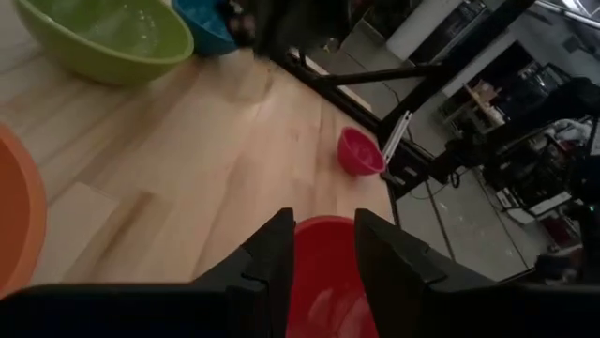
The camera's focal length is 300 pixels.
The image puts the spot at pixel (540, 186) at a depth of 159 inches.
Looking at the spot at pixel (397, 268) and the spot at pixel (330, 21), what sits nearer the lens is the spot at pixel (397, 268).
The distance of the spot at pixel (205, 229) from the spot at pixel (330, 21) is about 9 inches.
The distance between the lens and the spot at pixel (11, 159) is 7 inches.
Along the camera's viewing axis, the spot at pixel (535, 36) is 172 inches out.
